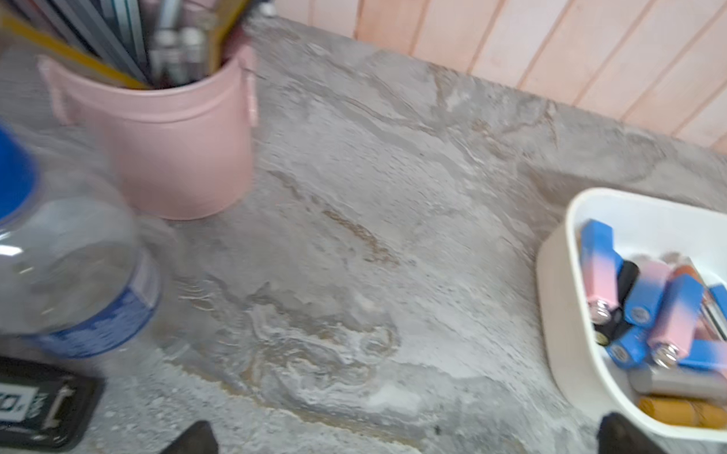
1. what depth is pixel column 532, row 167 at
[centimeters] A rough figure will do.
37 centimeters
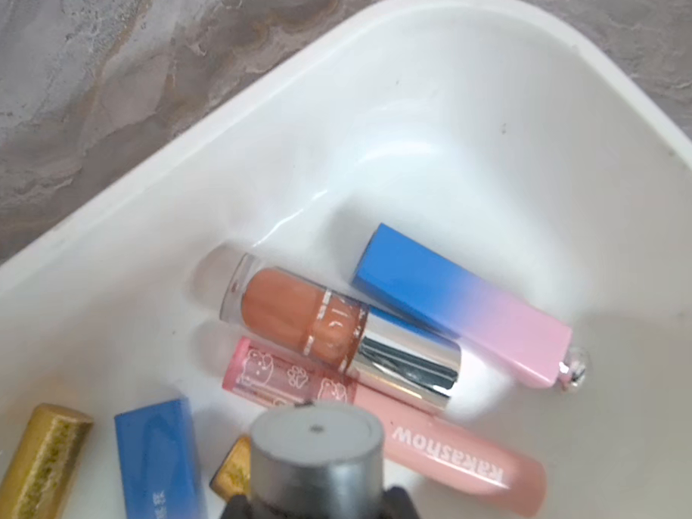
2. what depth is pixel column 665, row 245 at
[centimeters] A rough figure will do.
15 centimeters
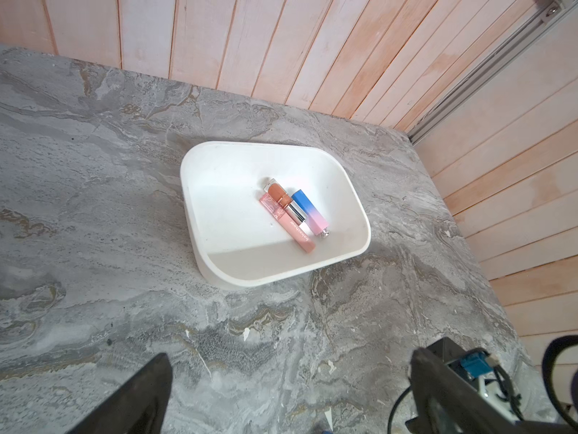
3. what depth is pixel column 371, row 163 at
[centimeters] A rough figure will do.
56 centimeters
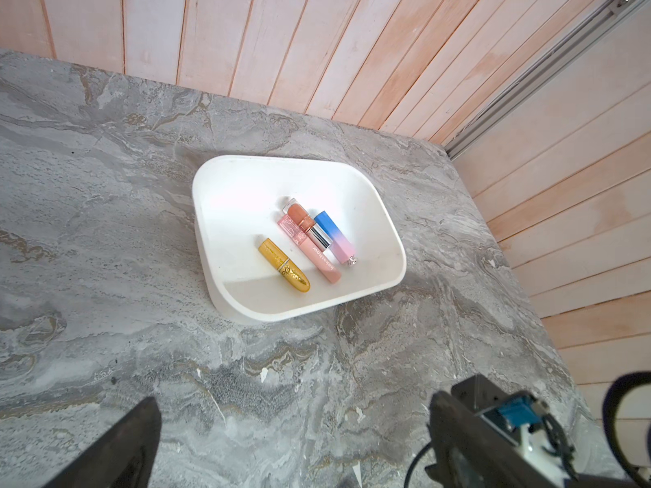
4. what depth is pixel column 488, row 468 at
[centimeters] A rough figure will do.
7 centimeters
